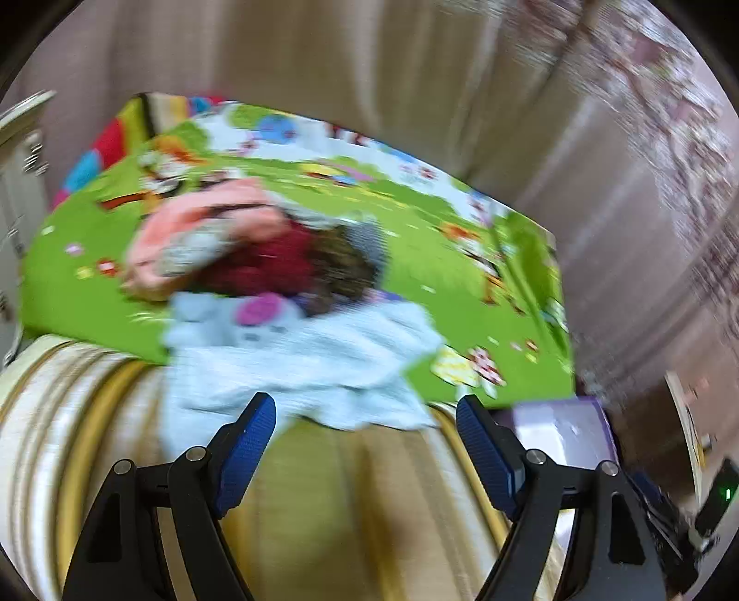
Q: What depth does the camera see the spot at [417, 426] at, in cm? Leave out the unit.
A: 19.3
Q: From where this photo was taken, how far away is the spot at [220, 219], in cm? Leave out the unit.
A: 20.0
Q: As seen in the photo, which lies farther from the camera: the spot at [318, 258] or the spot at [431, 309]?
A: spot at [431, 309]
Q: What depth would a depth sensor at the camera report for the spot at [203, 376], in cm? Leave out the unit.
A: 15.6
